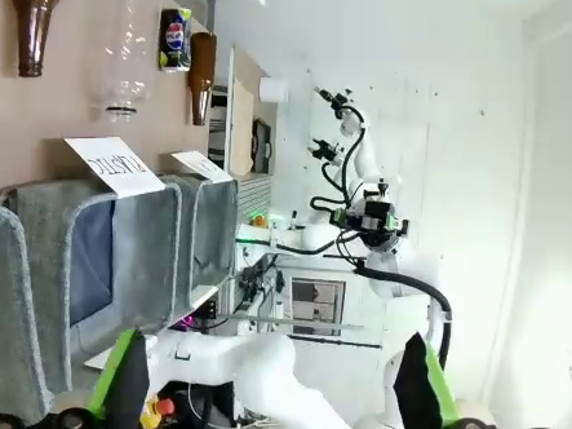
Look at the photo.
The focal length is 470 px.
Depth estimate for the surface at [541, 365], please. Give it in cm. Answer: 271.6 cm
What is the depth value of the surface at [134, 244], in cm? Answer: 68.0 cm
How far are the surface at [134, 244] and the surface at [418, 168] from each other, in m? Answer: 3.089 m
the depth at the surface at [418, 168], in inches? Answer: 136.9 in
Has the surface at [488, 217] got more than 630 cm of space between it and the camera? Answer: no
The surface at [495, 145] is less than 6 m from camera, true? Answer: yes
